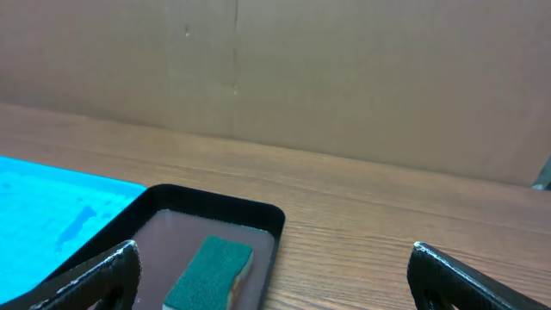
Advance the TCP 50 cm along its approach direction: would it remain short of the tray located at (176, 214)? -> no
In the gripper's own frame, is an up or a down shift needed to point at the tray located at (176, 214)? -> down
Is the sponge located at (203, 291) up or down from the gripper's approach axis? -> down
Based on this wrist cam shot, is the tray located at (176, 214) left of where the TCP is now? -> yes
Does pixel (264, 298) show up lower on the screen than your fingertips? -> yes
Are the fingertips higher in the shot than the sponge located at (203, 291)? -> yes
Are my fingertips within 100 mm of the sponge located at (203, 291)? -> no
